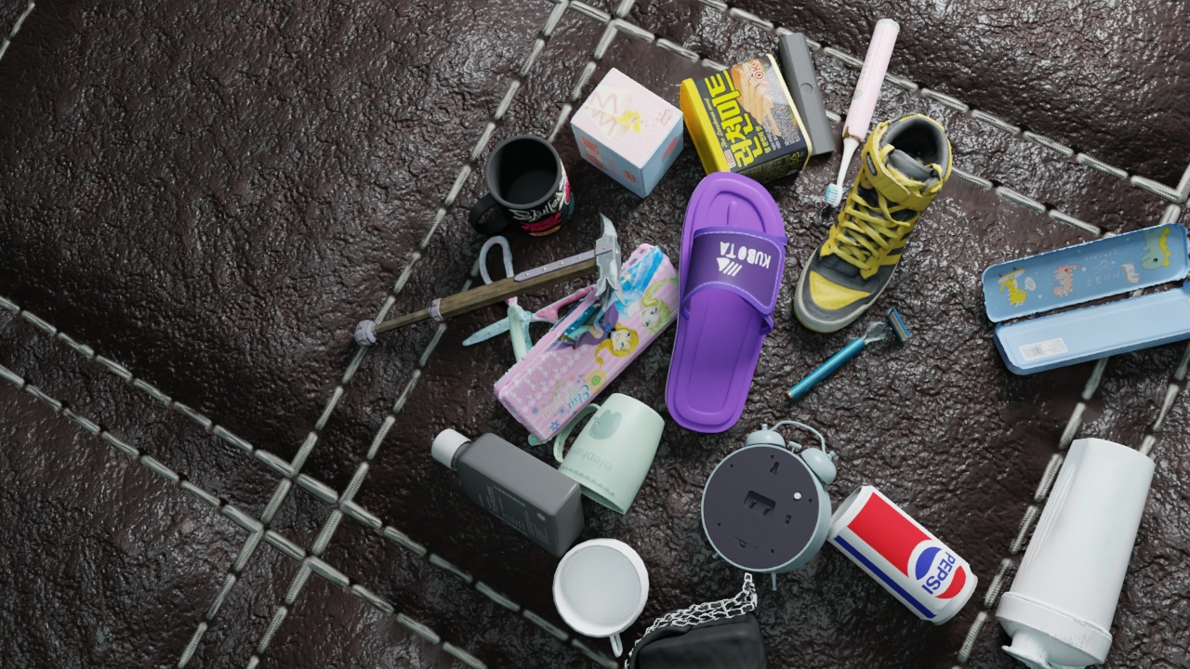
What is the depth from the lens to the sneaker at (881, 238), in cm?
86.7
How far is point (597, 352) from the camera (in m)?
0.88
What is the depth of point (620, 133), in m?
0.89
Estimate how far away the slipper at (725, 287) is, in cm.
85.3
